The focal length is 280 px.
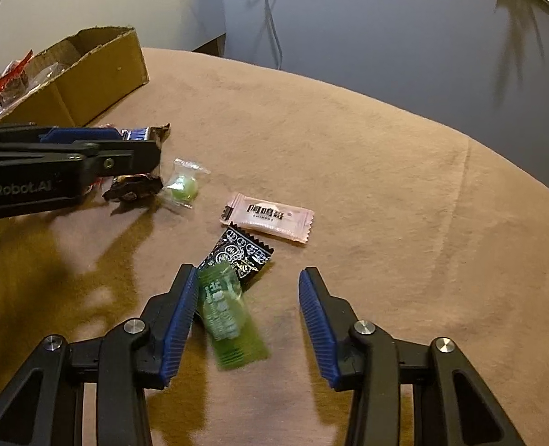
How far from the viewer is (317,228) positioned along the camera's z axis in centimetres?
15.6

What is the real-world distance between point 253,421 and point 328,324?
61mm

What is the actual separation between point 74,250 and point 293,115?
187 mm

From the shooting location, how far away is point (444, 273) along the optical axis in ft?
0.45

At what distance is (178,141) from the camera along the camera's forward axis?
0.641ft

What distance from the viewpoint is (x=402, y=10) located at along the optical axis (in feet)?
1.33

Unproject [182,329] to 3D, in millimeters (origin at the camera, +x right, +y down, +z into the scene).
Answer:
(-29, 35, 84)

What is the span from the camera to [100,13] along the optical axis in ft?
1.06

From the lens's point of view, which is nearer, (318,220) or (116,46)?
(318,220)

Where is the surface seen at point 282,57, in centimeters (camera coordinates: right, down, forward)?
(2.9, -42.1, 63.3)

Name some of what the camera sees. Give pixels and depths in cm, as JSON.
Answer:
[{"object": "green packet", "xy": [228, 316], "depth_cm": 11.6}, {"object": "tan cloth", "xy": [382, 151], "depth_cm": 19.1}, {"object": "pink packet", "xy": [267, 217], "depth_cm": 15.4}, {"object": "black packet", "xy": [240, 256], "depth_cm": 13.8}]

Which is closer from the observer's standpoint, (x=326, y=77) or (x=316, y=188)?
(x=316, y=188)

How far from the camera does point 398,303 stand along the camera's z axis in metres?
0.13

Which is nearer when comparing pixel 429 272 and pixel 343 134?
pixel 429 272

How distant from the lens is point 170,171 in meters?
0.18

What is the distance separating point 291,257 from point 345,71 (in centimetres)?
59.3

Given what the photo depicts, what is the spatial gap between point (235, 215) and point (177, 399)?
10.2cm

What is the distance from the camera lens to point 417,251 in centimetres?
14.6
